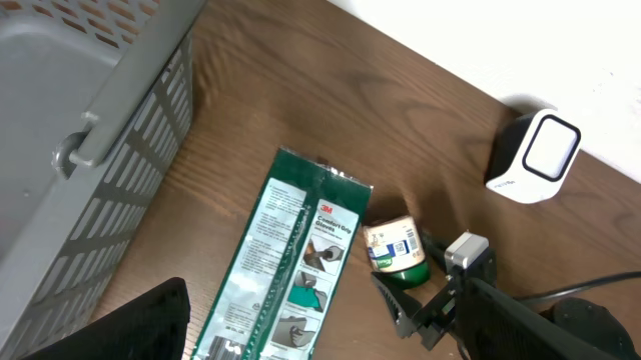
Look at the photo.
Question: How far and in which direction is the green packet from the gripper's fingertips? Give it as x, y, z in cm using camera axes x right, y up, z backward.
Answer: (-5.5, -10.1, -29.9)

